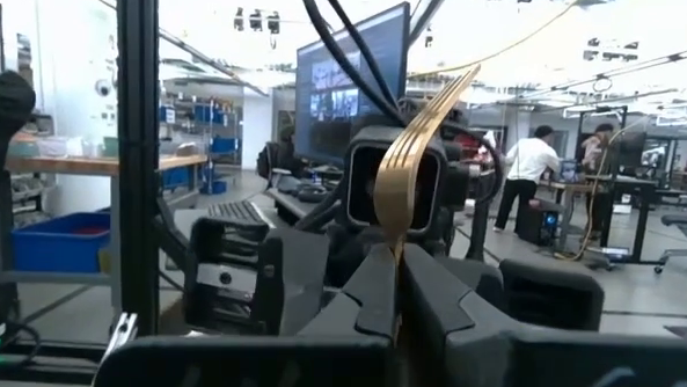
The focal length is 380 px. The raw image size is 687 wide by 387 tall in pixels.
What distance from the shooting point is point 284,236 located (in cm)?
16.5

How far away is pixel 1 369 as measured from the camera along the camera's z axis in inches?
20.46

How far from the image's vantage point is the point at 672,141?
463.0 cm

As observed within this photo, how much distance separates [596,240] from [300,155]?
4.295 m

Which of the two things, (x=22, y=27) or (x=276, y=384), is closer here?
(x=276, y=384)

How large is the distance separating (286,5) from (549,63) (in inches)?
140.37

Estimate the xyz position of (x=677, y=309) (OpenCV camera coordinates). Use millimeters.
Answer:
(2731, 954, 2956)

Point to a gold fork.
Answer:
[415, 161]

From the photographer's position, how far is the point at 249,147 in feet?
17.598

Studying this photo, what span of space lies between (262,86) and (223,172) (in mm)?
1310

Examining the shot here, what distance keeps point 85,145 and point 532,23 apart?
4.830 metres

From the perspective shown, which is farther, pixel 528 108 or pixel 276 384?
pixel 528 108

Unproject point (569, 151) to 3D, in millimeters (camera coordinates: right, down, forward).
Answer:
(3085, -577, 5014)

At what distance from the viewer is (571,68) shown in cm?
484.1

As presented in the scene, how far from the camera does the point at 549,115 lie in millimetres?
5126

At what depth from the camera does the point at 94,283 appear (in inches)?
79.06

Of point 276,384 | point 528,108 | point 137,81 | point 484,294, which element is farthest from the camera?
point 528,108

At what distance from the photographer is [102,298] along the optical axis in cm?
259.6
